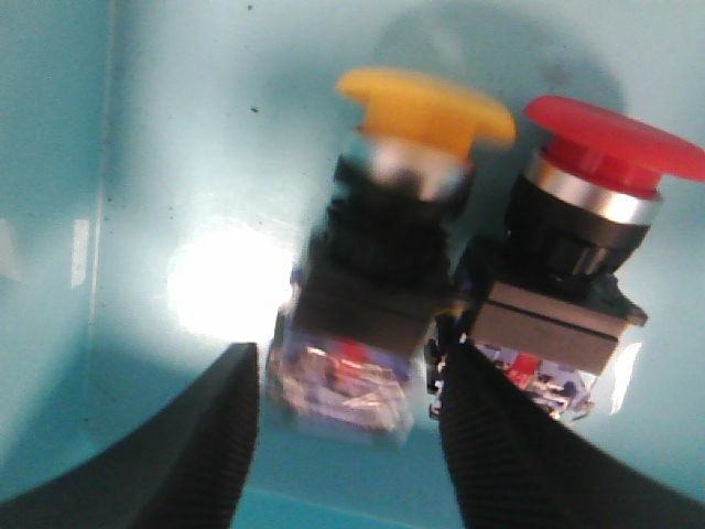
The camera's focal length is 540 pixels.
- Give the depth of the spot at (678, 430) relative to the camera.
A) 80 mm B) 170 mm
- B
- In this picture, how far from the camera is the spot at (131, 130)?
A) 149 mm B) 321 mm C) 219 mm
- A
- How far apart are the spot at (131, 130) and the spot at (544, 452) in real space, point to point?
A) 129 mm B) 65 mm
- A
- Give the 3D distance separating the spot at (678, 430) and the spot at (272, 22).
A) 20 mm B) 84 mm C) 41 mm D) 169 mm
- D
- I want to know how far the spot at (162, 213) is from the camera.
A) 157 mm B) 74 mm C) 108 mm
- A
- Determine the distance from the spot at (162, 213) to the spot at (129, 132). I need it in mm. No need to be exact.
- 24 mm.
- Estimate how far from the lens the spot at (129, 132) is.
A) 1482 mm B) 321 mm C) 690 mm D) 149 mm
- D
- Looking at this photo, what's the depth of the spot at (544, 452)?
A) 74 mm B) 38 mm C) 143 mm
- A
